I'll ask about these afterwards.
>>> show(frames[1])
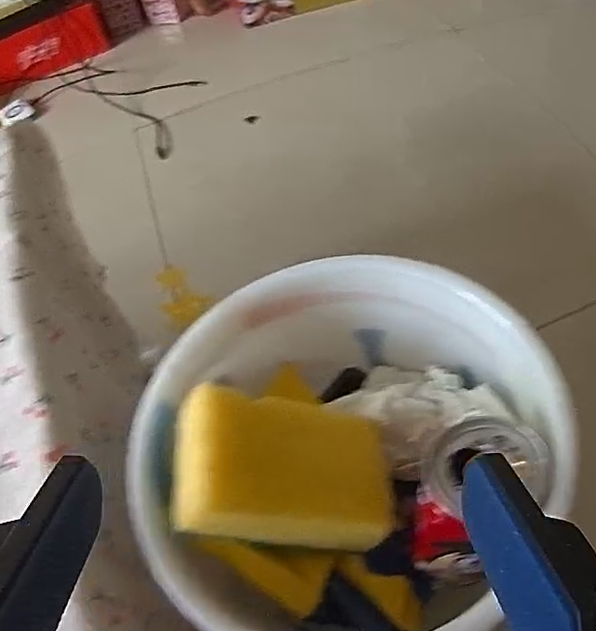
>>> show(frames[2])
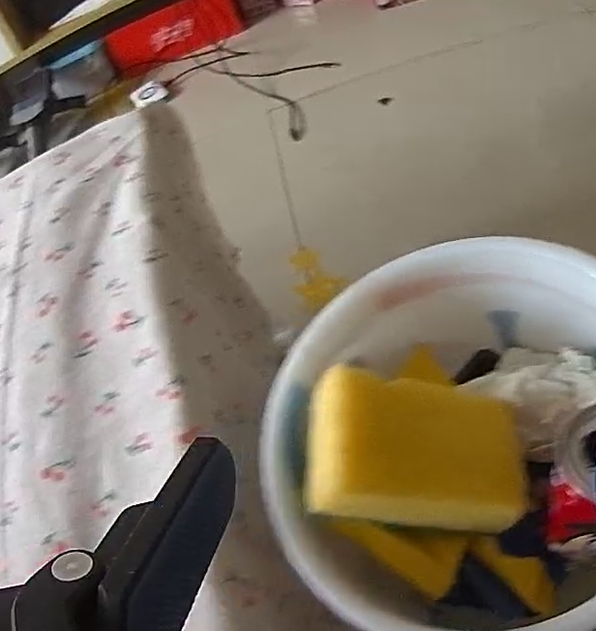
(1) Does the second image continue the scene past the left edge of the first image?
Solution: yes
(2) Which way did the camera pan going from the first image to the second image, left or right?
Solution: left
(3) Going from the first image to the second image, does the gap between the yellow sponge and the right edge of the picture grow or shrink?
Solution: shrink
